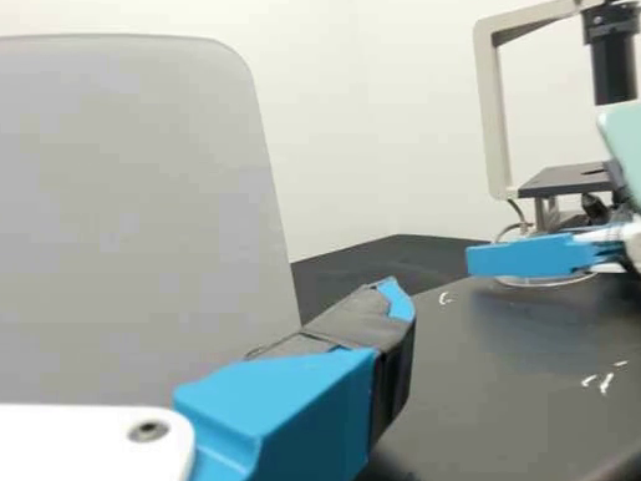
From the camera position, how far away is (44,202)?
32.1 centimetres

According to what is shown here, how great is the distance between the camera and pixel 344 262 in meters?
1.007

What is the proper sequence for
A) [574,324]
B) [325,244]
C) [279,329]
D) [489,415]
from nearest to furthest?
[489,415]
[574,324]
[279,329]
[325,244]

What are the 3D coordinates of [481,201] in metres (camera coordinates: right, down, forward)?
(0.286, -0.070, 0.994)

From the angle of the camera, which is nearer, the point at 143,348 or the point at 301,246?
the point at 143,348

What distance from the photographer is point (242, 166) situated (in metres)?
0.388

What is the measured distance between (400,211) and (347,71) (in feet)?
0.998

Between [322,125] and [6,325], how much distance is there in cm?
86.0

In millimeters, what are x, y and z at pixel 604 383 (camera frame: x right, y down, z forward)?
(120, 60, 240)

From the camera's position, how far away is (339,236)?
44.64 inches

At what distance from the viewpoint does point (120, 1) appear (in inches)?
35.42

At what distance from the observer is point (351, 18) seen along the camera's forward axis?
3.717 feet

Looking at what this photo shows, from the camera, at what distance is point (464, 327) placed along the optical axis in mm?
338

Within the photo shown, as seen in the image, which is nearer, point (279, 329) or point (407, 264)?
point (279, 329)

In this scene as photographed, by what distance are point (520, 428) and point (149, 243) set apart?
0.787ft

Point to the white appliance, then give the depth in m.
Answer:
(93, 209), 0.335 m

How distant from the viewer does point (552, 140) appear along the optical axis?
874mm

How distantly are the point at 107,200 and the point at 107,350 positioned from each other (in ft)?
0.301
